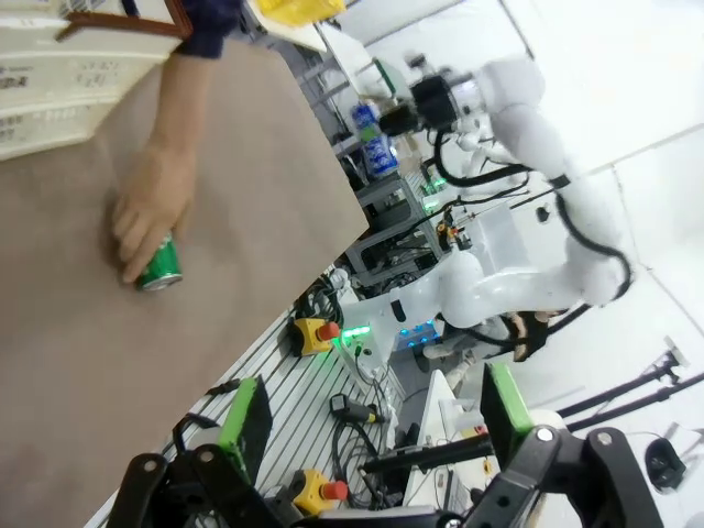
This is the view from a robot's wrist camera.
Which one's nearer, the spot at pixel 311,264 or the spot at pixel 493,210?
the spot at pixel 311,264
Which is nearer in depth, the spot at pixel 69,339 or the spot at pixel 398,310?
the spot at pixel 69,339
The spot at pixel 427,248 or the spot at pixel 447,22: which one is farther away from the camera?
the spot at pixel 447,22
